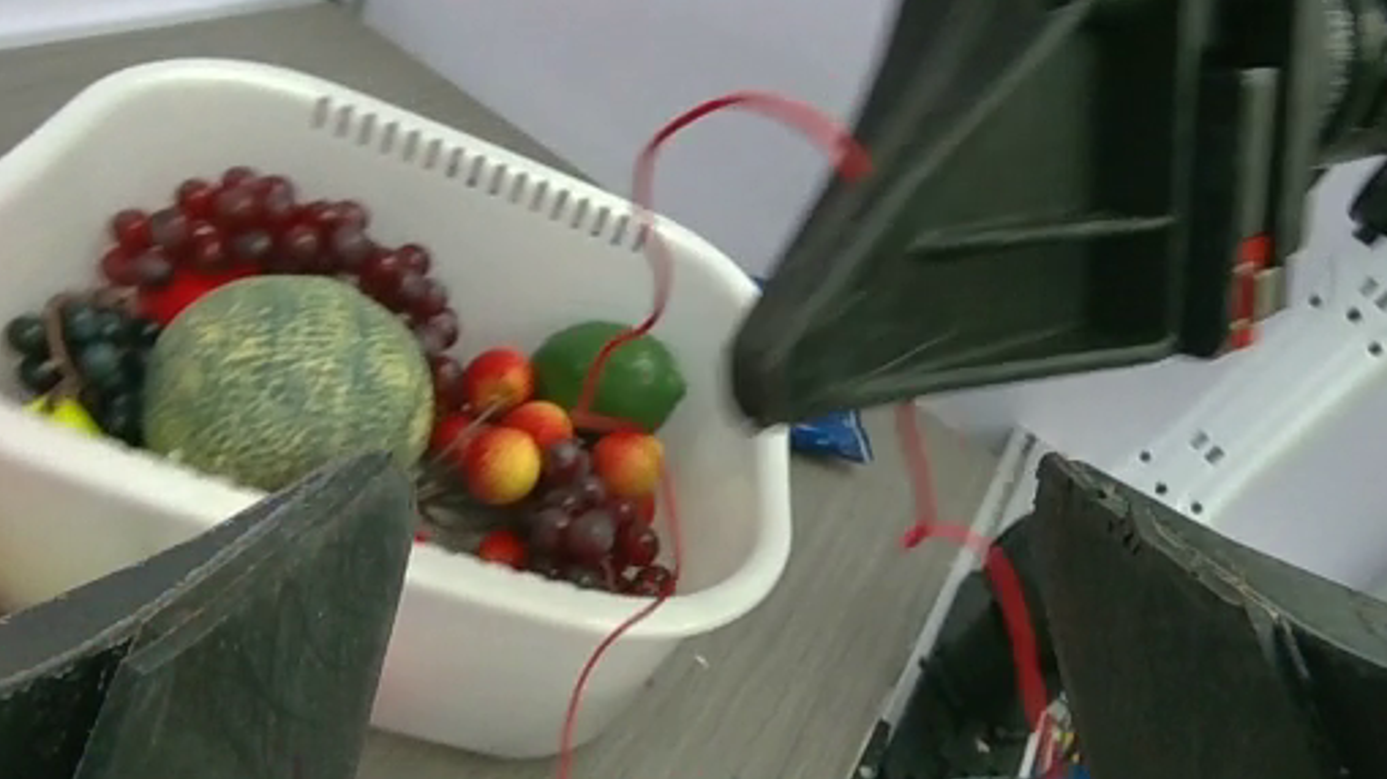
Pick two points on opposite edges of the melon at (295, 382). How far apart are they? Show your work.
Real span: about 11.4 cm
Endpoints: (145, 382), (431, 382)
Span in pixels = 431 - 145 = 286 px
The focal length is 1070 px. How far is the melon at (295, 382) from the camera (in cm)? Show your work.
Depth = focal length * real span / span in pixels = 1070 * 11.4 / 286 = 42.7 cm
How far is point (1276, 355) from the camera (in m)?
0.520
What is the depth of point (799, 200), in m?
0.875
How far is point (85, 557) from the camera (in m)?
0.367
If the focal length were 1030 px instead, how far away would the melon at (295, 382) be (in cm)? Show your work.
Depth = focal length * real span / span in pixels = 1030 * 11.4 / 286 = 41.1 cm
